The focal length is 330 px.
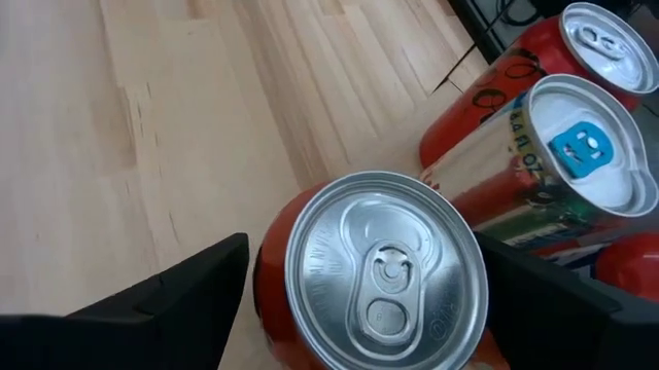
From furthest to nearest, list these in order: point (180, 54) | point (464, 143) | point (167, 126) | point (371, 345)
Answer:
1. point (180, 54)
2. point (167, 126)
3. point (464, 143)
4. point (371, 345)

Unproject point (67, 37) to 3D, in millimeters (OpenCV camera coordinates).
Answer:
(-210, -121, 267)

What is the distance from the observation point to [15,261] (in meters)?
0.20

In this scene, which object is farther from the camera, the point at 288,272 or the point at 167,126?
the point at 167,126

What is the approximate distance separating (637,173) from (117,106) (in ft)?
1.00

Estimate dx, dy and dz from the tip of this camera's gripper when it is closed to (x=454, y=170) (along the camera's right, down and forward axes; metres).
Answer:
(0.040, -0.025, 0.024)

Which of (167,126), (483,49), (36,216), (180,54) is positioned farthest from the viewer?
(483,49)

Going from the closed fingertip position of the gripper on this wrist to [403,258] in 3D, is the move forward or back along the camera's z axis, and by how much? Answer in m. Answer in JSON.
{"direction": "back", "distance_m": 0.024}

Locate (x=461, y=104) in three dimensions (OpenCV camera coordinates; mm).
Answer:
(83, -52, 206)

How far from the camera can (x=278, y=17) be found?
0.34m

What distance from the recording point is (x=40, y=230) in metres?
0.21

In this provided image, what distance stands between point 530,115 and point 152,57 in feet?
0.95

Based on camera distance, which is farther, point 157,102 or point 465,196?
point 157,102

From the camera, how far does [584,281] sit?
0.07 metres

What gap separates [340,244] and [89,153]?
0.23 m

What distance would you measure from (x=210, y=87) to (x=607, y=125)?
0.27m

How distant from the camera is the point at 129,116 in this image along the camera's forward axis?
0.25 meters

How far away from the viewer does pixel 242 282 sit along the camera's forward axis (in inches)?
3.98

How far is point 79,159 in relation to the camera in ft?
0.76

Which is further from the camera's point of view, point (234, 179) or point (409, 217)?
point (234, 179)

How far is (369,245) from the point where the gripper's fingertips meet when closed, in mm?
25

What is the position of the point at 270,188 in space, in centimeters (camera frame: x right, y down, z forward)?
(-4.4, 0.1, 26.1)

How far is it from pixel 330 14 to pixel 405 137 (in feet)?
0.62

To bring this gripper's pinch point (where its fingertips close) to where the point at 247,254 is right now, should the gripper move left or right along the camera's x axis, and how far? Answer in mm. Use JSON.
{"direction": "left", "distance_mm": 36}

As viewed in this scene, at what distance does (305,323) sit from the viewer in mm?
75

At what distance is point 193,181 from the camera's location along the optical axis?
0.811 feet

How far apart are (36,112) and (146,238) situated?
0.12 meters
